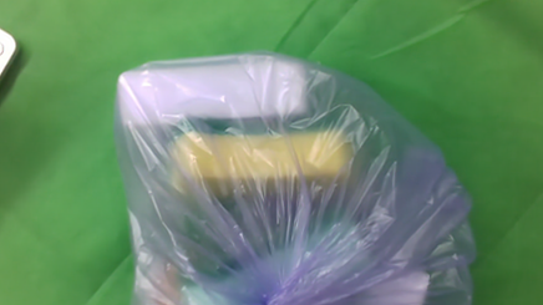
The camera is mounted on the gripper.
does the camera sit more than 20 cm from the surface at (103,245)
Answer:
yes
Who's closer to the camera, the surface at (97,151) or the surface at (280,265)?
Answer:
The surface at (280,265) is closer to the camera.
What's the depth to the surface at (228,154)?
Answer:
Its depth is about 27.6 cm.
